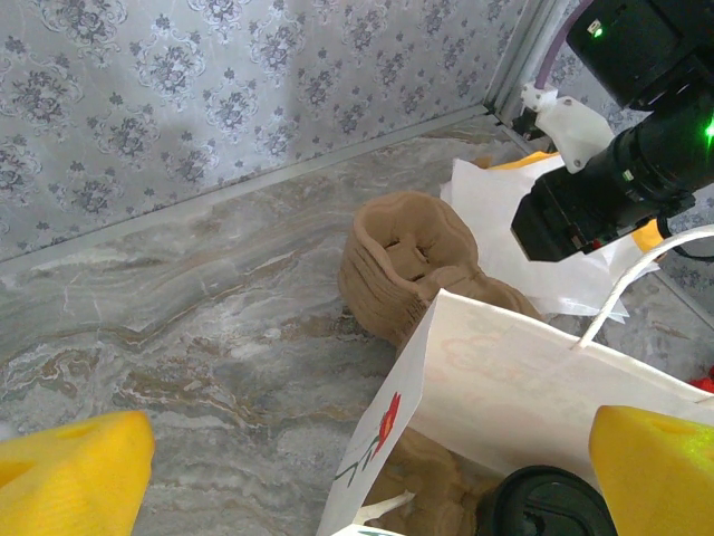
[request] Find the distance between the bag near (x=507, y=390) and the camera.
[reply] 10.6 inches.
[request] How should I move, left or right, to get my gripper in line with the bag near (x=507, y=390)?
[reply] Right.
